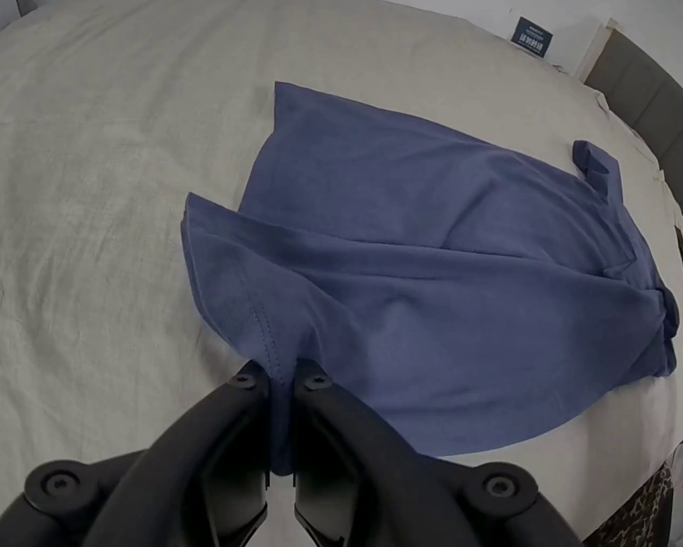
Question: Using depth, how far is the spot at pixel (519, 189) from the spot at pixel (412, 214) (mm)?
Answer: 157 millimeters

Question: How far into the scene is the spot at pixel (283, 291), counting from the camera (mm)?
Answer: 154 millimeters

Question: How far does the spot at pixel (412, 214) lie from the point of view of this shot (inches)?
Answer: 9.5 inches

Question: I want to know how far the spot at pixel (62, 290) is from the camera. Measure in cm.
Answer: 14.8 centimeters

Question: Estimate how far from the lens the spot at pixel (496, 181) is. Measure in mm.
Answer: 286 millimeters

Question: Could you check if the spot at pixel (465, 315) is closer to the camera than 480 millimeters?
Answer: Yes

